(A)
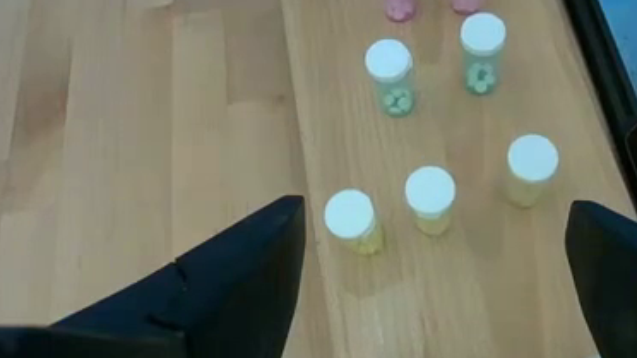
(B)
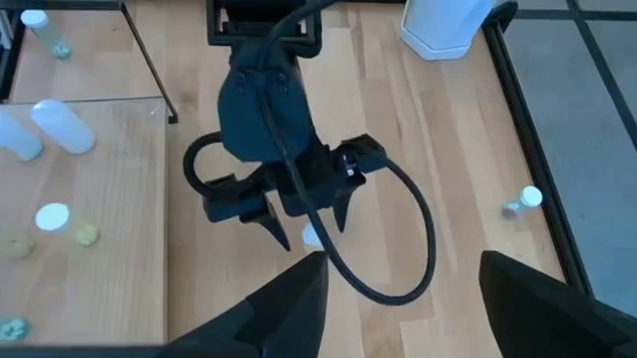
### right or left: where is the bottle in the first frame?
right

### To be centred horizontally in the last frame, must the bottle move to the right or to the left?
right

